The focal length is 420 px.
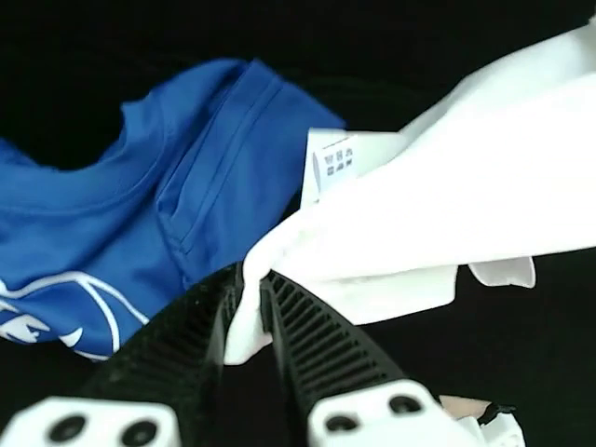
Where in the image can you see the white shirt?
[466, 205]

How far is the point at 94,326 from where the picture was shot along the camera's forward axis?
0.742 feet

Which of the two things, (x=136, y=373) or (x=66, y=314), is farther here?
(x=66, y=314)

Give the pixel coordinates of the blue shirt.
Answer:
[140, 205]

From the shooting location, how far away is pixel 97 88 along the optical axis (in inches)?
9.17

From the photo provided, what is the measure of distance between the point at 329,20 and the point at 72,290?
7.54 inches

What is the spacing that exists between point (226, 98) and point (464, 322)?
0.19 m

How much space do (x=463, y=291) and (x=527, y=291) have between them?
0.124ft

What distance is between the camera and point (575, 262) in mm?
249

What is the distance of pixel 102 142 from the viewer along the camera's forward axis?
0.24 m

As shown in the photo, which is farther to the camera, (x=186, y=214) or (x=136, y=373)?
(x=186, y=214)

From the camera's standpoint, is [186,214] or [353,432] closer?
[353,432]

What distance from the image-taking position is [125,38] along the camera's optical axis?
224 mm

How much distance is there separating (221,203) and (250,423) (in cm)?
16.1

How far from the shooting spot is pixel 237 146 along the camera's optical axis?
0.21 m

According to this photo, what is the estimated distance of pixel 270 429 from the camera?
0.941 ft

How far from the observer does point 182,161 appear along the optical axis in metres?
0.22

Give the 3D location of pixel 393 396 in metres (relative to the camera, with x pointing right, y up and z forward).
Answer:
(0.020, -0.033, 0.080)

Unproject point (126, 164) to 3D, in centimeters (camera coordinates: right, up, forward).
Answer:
(-7.9, 2.6, 20.8)
